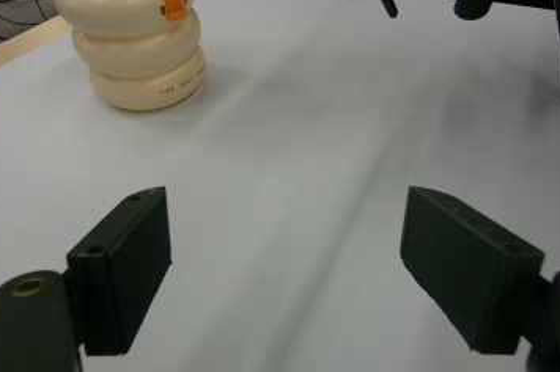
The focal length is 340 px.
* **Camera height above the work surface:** 18.6 cm
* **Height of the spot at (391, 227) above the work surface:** 0.0 cm
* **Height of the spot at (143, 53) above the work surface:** 5.7 cm
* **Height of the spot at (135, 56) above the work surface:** 5.5 cm
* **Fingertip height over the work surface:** 9.5 cm
